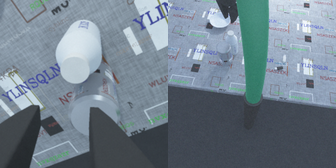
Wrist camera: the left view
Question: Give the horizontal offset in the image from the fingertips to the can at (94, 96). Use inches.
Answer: Should be 1 in right.

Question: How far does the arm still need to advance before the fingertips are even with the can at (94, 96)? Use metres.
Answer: Looks like 0.09 m.

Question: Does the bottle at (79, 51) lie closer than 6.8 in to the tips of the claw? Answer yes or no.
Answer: Yes

